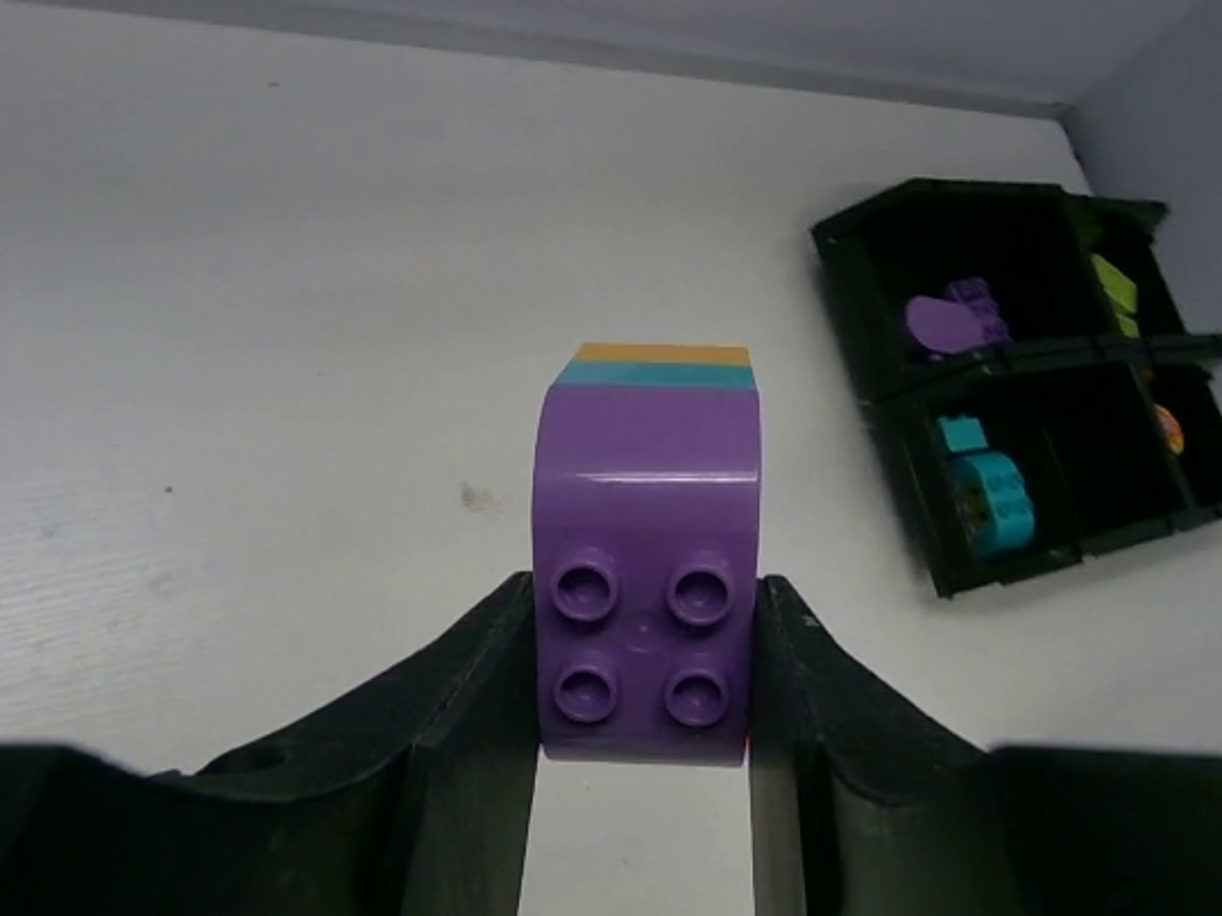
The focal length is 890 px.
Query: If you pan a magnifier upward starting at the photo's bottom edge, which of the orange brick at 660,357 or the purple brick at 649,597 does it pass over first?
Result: The purple brick.
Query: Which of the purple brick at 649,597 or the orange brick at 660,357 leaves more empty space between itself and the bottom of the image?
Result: The orange brick.
